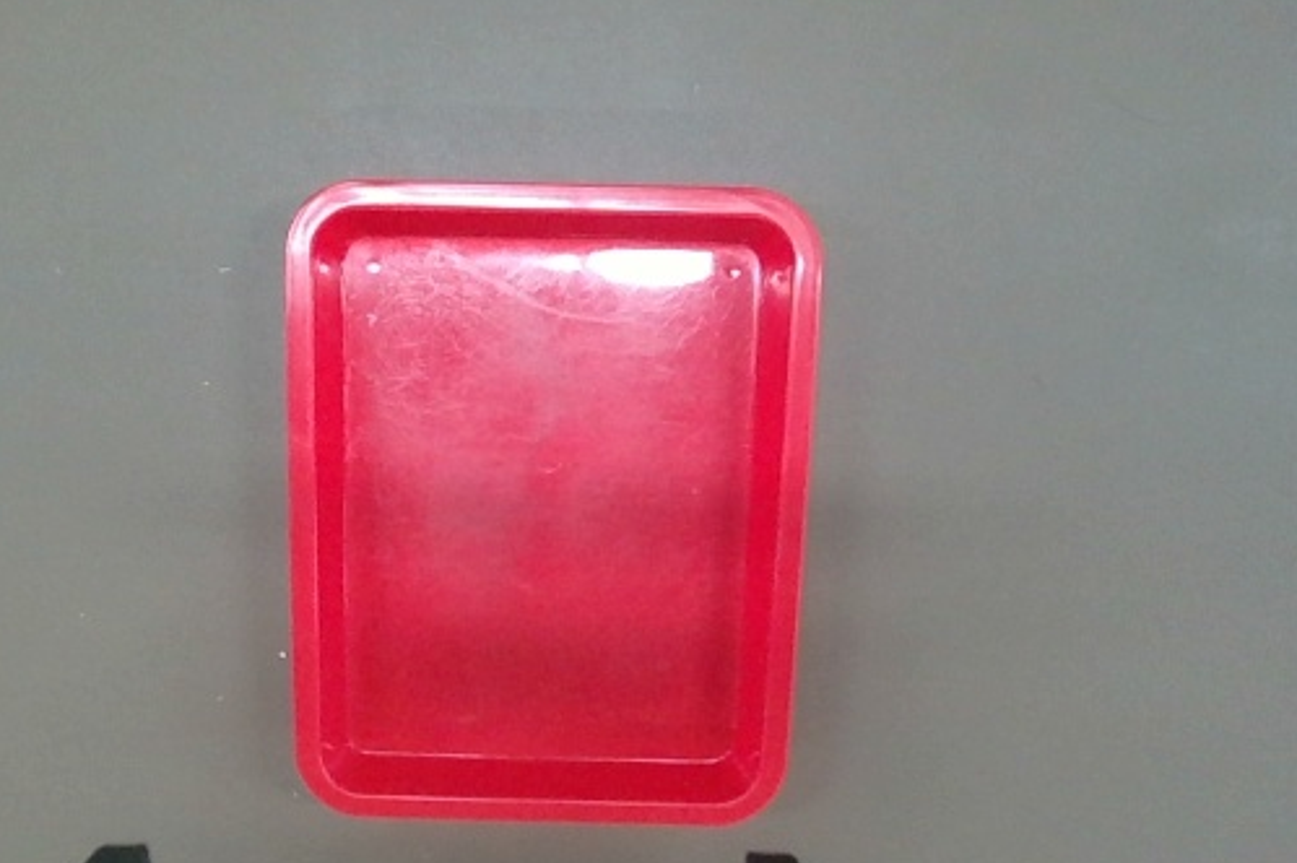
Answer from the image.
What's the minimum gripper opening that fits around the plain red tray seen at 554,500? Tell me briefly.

Close to 26.5 cm.

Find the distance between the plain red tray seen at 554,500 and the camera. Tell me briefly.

Somewhere near 54.2 cm.

